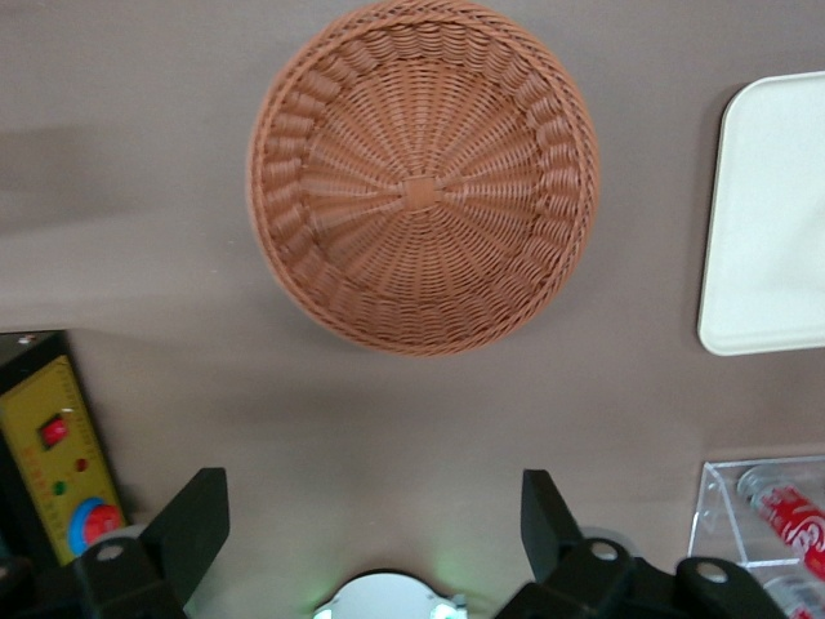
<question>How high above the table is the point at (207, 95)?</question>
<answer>0 cm</answer>
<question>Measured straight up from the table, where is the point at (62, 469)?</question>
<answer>7 cm</answer>
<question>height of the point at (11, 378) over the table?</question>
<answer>8 cm</answer>
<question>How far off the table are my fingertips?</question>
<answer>35 cm</answer>
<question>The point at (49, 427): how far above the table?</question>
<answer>7 cm</answer>
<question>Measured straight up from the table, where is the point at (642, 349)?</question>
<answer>0 cm</answer>
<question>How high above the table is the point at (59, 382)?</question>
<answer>3 cm</answer>
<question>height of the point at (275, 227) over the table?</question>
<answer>5 cm</answer>
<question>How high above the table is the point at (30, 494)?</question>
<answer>11 cm</answer>
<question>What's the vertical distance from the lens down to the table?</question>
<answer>48 cm</answer>
